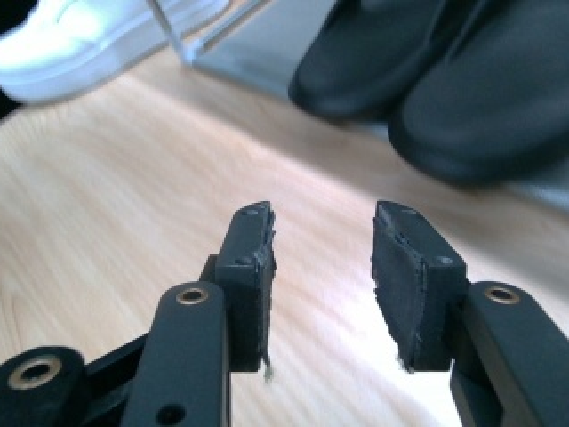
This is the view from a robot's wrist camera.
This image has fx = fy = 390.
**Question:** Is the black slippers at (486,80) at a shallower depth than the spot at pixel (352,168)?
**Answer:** yes

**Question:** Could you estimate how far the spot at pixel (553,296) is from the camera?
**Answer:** 0.165 m

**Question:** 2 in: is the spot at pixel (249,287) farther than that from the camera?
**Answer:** yes

